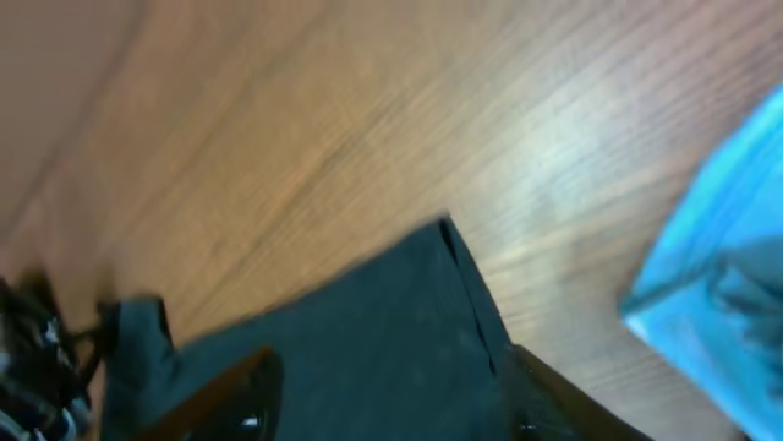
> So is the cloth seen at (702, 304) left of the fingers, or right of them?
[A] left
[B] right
B
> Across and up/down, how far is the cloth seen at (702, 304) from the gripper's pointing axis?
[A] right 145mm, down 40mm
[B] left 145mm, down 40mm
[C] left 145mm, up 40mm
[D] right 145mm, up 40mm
A
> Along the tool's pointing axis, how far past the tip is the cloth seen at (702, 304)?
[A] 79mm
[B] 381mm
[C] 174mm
A
